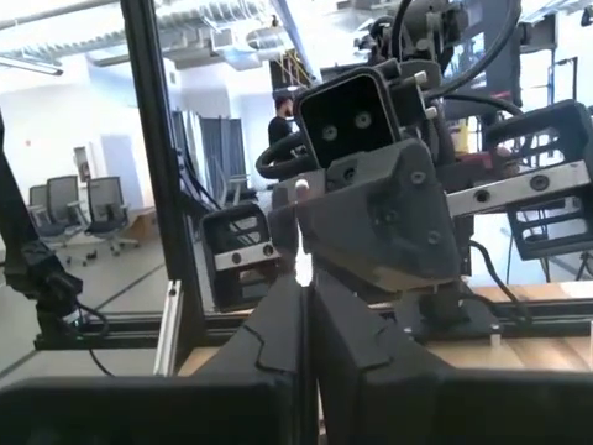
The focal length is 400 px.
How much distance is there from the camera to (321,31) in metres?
4.498

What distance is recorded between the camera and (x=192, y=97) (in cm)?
464.6

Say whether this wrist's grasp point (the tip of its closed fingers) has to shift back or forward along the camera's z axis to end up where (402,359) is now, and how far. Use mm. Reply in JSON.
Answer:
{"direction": "back", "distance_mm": 45}

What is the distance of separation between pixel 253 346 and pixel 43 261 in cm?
67.0

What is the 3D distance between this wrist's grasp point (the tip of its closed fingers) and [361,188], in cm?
6.6

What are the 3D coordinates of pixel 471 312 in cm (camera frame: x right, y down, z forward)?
(23.7, 12.2, 56.3)

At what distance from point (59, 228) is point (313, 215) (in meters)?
4.785

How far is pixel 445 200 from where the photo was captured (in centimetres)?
16.8

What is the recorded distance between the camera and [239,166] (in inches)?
191.38

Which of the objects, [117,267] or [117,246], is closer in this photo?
[117,267]

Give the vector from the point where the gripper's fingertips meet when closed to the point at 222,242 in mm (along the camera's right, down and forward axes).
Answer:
(-42, -8, 109)

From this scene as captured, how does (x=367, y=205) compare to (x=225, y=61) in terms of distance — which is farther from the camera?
(x=225, y=61)

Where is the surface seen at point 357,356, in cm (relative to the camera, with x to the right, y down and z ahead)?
(1.0, 2.2, 6.6)

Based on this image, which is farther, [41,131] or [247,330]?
[41,131]

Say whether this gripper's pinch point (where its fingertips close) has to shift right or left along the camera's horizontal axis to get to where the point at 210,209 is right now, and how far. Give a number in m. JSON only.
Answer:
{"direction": "left", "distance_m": 0.124}

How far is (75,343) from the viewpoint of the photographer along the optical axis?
62.3cm

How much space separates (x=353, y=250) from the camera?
15.6 cm

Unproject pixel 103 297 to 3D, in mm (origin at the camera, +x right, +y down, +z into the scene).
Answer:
(-1621, 627, 3225)

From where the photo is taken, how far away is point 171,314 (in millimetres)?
545

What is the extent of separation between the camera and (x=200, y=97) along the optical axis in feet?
15.321

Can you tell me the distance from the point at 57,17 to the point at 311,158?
15.997 ft

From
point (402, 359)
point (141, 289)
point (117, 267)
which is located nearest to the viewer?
point (402, 359)

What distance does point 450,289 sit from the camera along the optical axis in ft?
1.824

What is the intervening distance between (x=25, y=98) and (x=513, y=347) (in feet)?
16.802

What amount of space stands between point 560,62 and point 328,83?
17.756 ft

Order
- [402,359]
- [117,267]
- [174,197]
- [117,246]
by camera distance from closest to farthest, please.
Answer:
[402,359], [174,197], [117,267], [117,246]

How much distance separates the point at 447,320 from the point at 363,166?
0.444m
